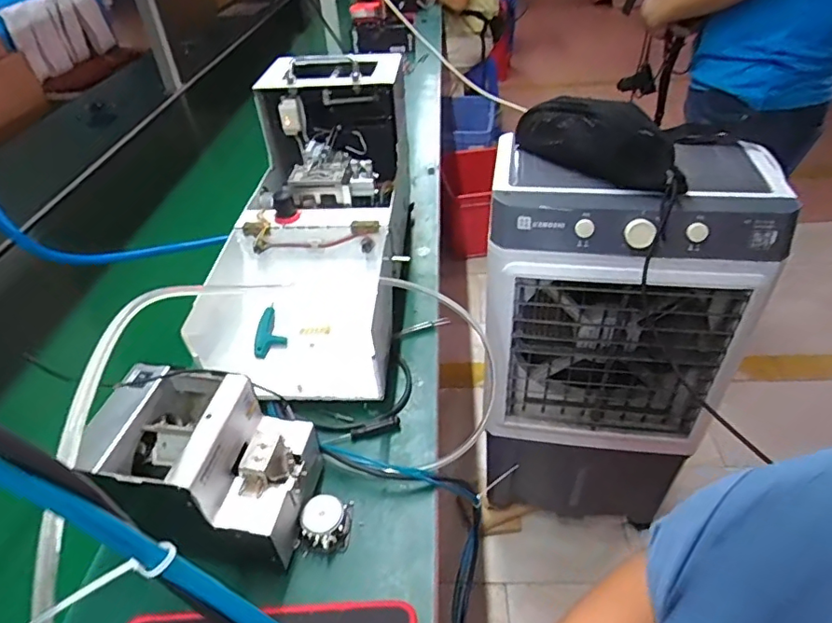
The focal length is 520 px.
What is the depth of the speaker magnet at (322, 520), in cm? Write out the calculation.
Opposite edges: (325, 493), (325, 554)
Physical span ≈ 6.3 cm
Span in the image = 554 − 493 = 61 px
Distance from the camera = focal length × physical span / span in the image = 520 × 6.3 / 61 = 53.7 cm
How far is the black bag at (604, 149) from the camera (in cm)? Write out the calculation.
Opposite edges: (523, 113), (675, 169)
Physical span ≈ 24.9 cm
Span in the image = √((675 − 523)² + (169 − 113)²) = 162 px
Distance from the camera = focal length × physical span / span in the image = 520 × 24.9 / 162 = 79.9 cm
